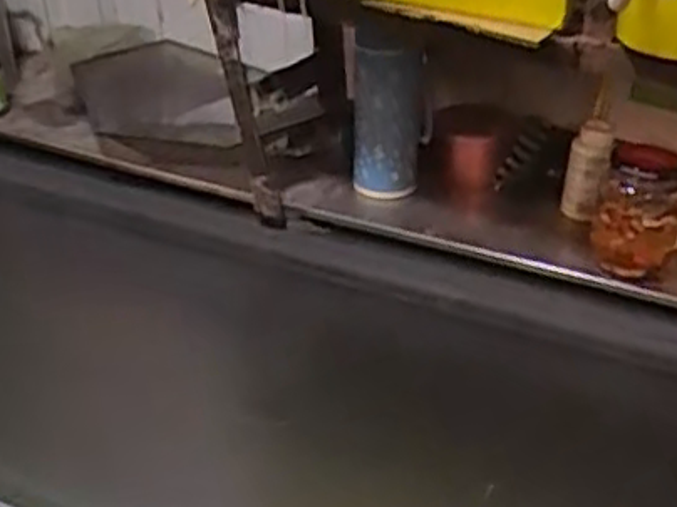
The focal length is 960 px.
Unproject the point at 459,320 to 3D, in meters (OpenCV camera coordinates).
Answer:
(0.117, 0.064, 0.916)

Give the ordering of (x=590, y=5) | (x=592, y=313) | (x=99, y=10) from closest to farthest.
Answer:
(x=590, y=5) → (x=592, y=313) → (x=99, y=10)

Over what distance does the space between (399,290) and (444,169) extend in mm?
213

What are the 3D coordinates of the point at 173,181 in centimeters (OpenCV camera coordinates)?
(-18.8, -8.4, 113.0)

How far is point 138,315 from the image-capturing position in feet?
3.582

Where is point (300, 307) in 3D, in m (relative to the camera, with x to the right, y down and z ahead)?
(-0.037, 0.055, 1.000)

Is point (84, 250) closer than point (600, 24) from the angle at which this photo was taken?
No

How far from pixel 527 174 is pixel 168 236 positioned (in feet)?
1.364

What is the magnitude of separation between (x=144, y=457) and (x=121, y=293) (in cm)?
18.8

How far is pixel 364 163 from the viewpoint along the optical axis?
1.096 m

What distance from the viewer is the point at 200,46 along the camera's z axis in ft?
3.955

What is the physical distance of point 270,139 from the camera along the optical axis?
1120 millimetres

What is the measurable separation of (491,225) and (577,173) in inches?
4.43

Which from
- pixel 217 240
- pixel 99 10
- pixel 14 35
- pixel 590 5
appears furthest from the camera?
pixel 14 35

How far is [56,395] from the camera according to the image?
44.33 inches

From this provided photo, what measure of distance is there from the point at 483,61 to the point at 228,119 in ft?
1.313

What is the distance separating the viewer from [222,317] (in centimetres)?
104.6

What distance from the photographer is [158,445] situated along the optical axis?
3.633ft

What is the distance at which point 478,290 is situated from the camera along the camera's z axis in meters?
0.941

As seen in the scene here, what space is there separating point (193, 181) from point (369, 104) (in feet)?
0.739

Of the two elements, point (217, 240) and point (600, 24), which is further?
point (217, 240)

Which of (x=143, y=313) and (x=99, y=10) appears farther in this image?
(x=99, y=10)

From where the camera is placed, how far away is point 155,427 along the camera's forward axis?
3.623 ft
